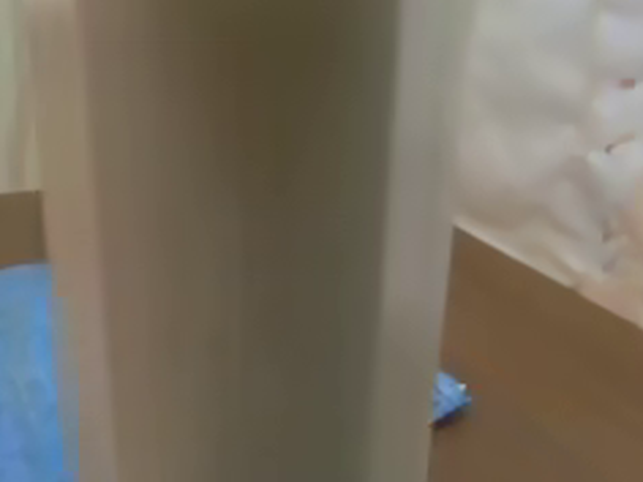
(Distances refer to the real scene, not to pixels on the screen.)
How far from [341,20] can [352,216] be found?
1.2cm

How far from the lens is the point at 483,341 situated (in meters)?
0.603

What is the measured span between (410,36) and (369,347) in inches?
0.79

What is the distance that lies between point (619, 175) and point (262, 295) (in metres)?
0.629

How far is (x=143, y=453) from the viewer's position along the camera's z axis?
60mm

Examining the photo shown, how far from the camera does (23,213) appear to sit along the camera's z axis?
80.0 cm

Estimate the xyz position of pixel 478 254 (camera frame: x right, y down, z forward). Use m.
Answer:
(0.129, 0.012, 0.759)

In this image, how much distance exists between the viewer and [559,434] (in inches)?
19.65

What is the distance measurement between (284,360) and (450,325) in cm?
57.4

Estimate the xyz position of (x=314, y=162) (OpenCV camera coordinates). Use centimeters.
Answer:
(0.0, -0.5, 5.3)

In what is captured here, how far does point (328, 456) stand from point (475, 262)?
0.689m

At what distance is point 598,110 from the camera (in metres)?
0.659

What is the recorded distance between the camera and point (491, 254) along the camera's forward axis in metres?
0.761

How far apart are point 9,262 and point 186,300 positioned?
67.3 centimetres

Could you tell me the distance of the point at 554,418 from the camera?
1.698ft

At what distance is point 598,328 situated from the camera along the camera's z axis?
63.2cm

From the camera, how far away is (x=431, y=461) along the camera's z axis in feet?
1.536

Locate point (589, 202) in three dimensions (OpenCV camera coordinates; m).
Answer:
(0.195, -0.027, 0.673)
